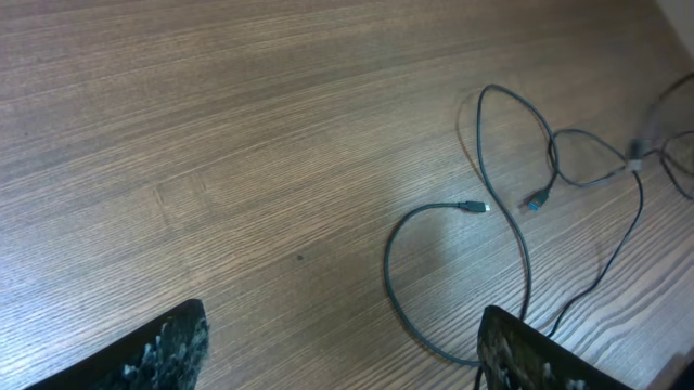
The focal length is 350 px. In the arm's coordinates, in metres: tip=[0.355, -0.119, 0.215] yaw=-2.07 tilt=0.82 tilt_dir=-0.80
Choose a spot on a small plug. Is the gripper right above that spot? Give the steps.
Small plug: at (540, 195)
Spot straight below the gripper: (267, 312)
Gap right in the picture: about 0.331 m
Gap up in the picture: about 0.143 m
Picture right, in the arm's axes = (cos(yaw), sin(yaw)) = (cos(-2.07), sin(-2.07)) = (-0.479, -0.878)
Picture up, in the arm's axes = (-sin(yaw), cos(yaw)) = (0.878, -0.479)
Move = gap right * picture right + gap up * picture up = 0.331 * (-0.479, -0.878) + 0.143 * (0.878, -0.479) = (-0.033, -0.359) m
Target = tip + move = (0.355, -0.119) + (-0.033, -0.359) = (0.322, -0.478) m
Distance to move = sqrt((-0.033)^2 + (-0.359)^2) = 0.361 m
Lined up (within 0.02 m)? 0.361 >= 0.02, so no
